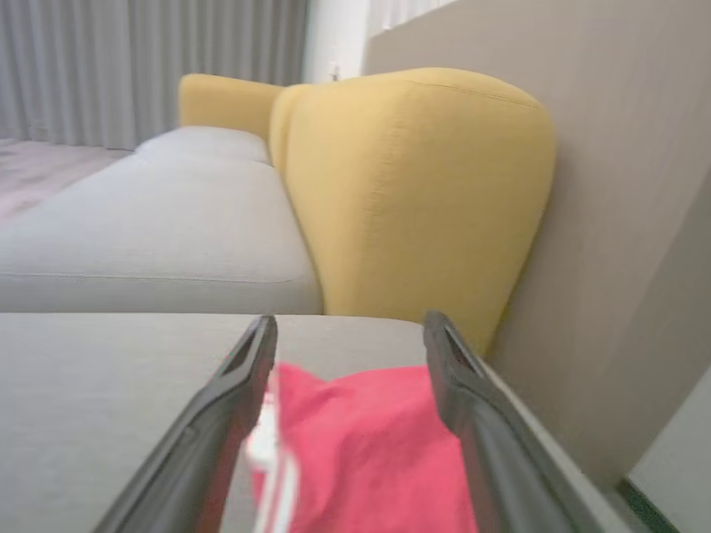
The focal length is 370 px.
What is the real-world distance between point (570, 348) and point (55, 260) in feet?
2.567

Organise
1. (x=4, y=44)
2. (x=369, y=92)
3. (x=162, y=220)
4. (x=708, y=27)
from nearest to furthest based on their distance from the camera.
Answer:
(x=708, y=27), (x=369, y=92), (x=162, y=220), (x=4, y=44)

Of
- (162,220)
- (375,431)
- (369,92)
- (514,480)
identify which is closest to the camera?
(514,480)

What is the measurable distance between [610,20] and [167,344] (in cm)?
70.7

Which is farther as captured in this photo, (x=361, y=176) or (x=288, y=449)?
(x=361, y=176)

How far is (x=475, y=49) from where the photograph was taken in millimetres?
852

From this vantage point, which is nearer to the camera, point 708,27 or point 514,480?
point 514,480

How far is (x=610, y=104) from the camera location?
1.715 ft

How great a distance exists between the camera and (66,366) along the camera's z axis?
282 mm

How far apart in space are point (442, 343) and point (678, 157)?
1.688 feet

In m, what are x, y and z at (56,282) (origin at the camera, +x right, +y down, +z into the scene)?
(-0.428, 0.022, 0.502)

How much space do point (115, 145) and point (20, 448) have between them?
12.682 feet

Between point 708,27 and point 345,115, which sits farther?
point 345,115

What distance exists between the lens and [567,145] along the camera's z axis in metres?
0.587

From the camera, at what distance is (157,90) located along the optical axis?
3239 mm

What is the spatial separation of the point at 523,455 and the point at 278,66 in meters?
3.919

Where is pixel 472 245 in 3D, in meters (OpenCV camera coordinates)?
(0.178, -0.032, 0.570)

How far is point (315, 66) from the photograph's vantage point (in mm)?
2893

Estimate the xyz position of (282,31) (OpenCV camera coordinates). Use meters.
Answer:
(-0.645, -2.066, 3.330)

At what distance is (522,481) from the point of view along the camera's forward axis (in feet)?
0.193

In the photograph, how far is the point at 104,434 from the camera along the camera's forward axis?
22.8 centimetres

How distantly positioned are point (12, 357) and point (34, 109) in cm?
391.9

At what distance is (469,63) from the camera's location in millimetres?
872
